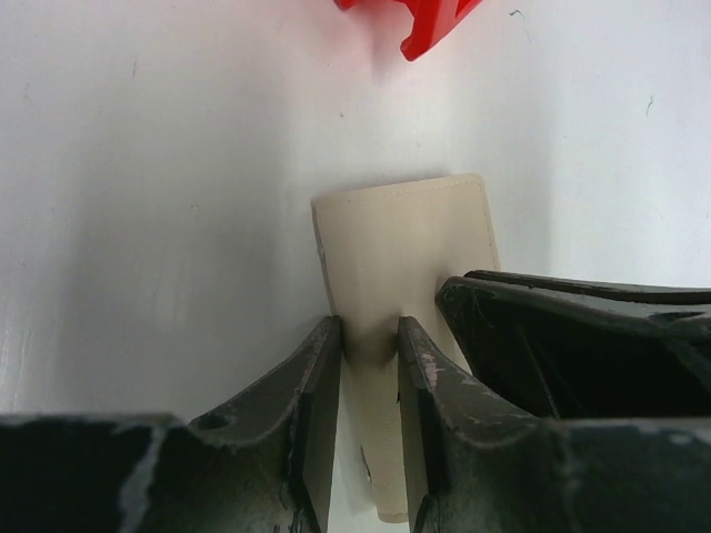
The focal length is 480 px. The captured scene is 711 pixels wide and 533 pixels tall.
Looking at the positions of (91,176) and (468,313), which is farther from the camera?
(468,313)

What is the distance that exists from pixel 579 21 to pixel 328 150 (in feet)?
0.611

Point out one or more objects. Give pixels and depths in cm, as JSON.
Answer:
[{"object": "card holder", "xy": [407, 233], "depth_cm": 16.3}]

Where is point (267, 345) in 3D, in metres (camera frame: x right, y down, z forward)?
(-0.025, 0.023, 0.140)

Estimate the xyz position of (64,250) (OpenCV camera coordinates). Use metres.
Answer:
(-0.067, -0.004, 0.114)

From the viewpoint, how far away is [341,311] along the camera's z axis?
0.155 metres

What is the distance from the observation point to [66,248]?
4.49 inches

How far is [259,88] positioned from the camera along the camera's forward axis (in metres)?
0.144

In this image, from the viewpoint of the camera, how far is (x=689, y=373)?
8.2 cm

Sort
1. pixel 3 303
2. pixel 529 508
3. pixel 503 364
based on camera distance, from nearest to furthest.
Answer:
pixel 529 508, pixel 3 303, pixel 503 364

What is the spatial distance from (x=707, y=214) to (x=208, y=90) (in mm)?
362

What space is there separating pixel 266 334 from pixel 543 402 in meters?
0.078

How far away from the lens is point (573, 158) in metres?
0.240

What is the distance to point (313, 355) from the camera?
0.107 meters

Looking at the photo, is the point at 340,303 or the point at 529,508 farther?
the point at 340,303

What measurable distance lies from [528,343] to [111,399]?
10.5 centimetres

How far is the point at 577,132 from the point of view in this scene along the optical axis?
24.3 centimetres

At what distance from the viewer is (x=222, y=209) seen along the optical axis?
13.6 cm
